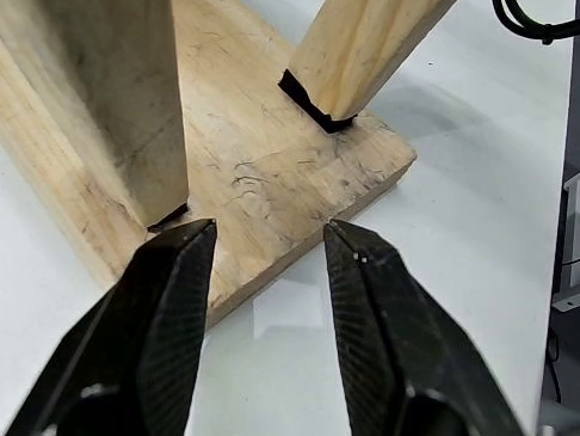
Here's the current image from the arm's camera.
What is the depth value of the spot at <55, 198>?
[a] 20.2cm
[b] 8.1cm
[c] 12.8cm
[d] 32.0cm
[c] 12.8cm
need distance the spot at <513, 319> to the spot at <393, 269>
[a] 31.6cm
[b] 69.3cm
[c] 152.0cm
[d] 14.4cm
[d] 14.4cm
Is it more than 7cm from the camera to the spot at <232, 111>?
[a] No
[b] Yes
[b] Yes
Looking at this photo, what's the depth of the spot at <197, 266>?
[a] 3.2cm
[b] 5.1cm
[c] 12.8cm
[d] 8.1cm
[d] 8.1cm
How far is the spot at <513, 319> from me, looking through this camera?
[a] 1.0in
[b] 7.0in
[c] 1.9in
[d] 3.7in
[b] 7.0in
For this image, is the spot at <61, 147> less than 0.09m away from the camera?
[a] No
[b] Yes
[a] No
